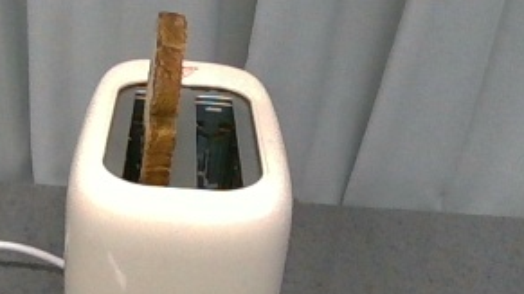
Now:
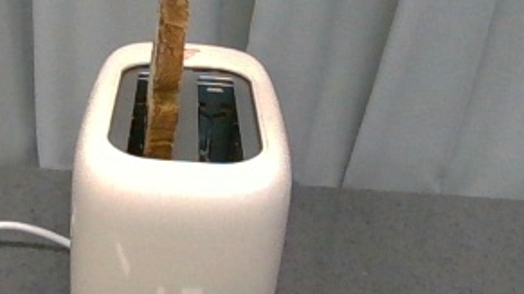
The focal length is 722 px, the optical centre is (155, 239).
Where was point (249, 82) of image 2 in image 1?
[248, 102]
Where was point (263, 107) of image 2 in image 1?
[263, 128]
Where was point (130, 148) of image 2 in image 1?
[126, 171]
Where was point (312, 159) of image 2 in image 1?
[312, 175]
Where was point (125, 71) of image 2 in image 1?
[121, 89]
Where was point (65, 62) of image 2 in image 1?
[61, 76]
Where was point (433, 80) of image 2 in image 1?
[435, 97]
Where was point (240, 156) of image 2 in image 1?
[239, 179]
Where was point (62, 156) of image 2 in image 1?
[57, 171]
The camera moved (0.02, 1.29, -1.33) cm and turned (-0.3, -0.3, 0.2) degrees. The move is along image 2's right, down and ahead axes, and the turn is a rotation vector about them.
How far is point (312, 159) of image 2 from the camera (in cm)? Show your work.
Match in image 1: (312, 175)
Lens distortion: small
Corrected for the turn = (312, 175) rotated by (0.3, 0.3, -0.2) degrees = (316, 171)
Shift in y = 171 - 159 = 12 px
Pixels from centre = 171 - 239 = -68 px
Depth = (focal length × move down - pixels from centre × move ahead) / shift = (722 × 1.29 - (-68) × (-1.33)) / 12 = (931.38 - 90.44) / 12 = 840.94 / 12 = 70.1 cm
